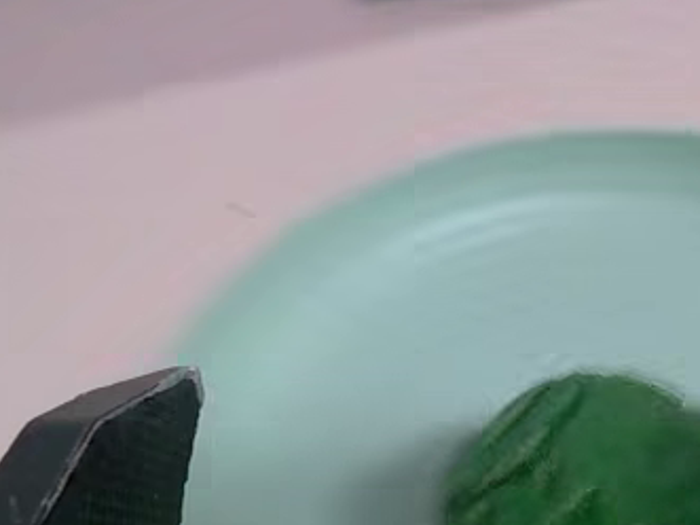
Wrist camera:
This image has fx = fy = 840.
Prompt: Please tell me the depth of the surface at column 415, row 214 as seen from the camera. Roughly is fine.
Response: It's about 9 inches away.

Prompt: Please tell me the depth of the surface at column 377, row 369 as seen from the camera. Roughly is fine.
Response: It's about 8 inches away.

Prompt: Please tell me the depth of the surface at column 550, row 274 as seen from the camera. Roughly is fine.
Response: It's about 8 inches away.

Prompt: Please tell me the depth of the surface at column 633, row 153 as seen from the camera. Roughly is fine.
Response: It's about 9 inches away.

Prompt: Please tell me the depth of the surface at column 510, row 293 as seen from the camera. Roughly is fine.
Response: It's about 8 inches away.

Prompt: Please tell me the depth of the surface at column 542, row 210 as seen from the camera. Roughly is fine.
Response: It's about 9 inches away.

